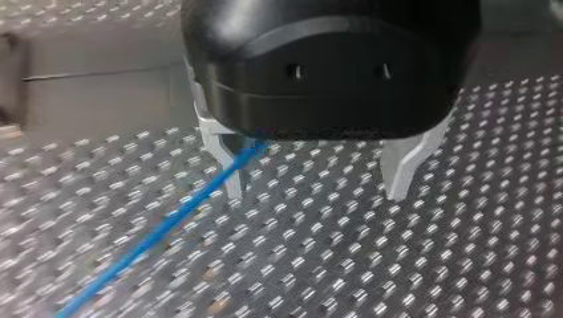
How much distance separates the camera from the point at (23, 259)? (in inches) around 9.0in
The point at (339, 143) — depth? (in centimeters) around 31.5cm
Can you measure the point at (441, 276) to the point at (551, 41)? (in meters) around 0.345m
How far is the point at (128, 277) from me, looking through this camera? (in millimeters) around 232mm
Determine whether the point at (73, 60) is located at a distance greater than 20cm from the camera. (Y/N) Y
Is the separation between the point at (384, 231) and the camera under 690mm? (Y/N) Y
